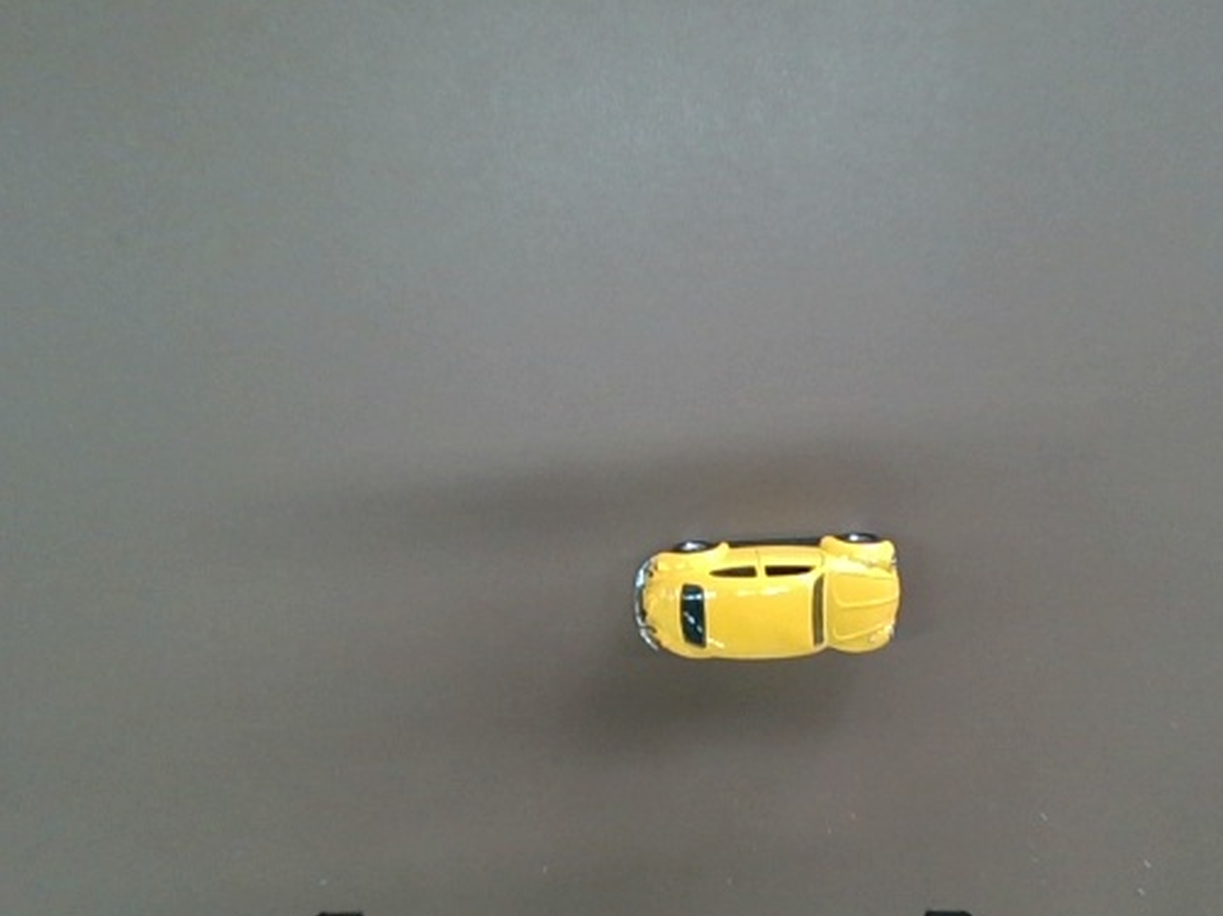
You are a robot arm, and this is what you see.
(1) Let me know the depth of the yellow beetle car seen at column 744, row 598. [millimeters] Digits only.
Solution: 371
(2) Could a parallel gripper set to 100 mm close around the yellow beetle car seen at column 744, row 598? (Y/N)
Solution: Y
(3) How long would the yellow beetle car seen at column 744, row 598 be if I held it up to a ruler? [millimeters] Digits only.
Solution: 110
